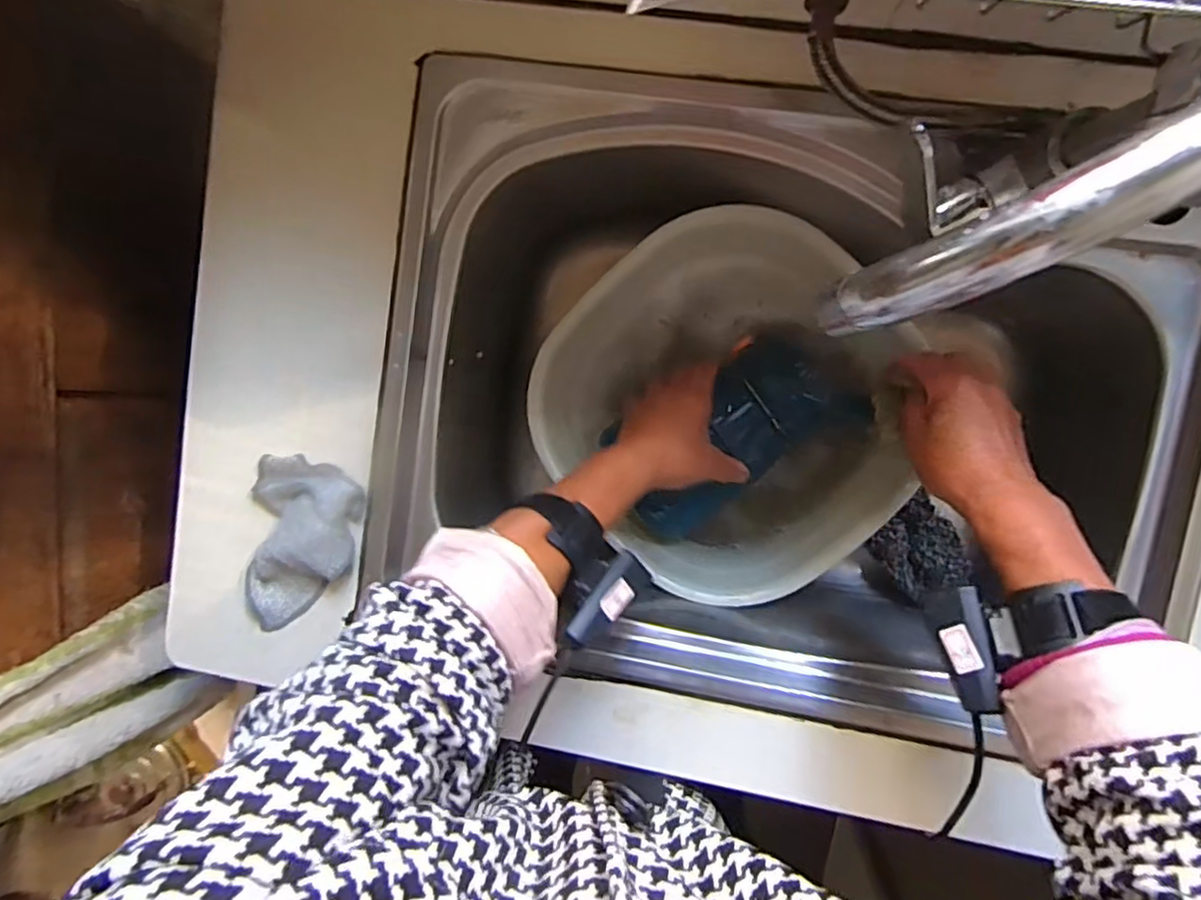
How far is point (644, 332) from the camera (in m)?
0.53
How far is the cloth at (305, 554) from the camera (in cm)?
49.9
